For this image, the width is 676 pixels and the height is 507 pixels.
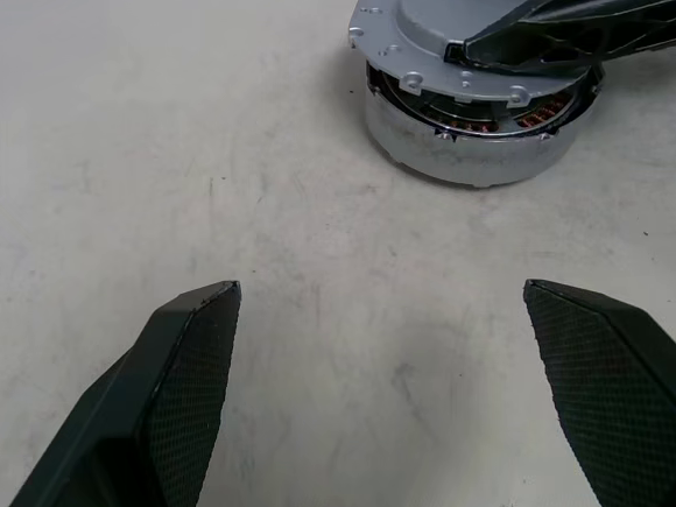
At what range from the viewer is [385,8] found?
0.166 m

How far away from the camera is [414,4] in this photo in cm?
15.7

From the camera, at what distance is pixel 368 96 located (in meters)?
0.168

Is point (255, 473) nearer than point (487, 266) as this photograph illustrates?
Yes

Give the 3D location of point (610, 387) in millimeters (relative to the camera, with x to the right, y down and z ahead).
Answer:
(43, 21, 73)

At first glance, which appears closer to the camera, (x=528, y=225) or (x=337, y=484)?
(x=337, y=484)

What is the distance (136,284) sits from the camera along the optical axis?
0.155 metres

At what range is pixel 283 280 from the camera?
15.7cm

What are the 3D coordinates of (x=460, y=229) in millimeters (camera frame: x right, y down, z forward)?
(44, -9, 167)

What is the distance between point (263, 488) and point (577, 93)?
0.516ft

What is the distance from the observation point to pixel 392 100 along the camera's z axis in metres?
0.156

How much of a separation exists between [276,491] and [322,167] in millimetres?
115

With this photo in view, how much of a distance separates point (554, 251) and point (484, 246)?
2.5 cm

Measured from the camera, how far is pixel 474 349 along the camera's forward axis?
0.472 feet

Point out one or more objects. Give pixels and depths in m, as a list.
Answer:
- motor housing (471, 147): 0.151 m

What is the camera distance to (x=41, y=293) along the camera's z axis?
5.96 inches

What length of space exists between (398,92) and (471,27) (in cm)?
3.0
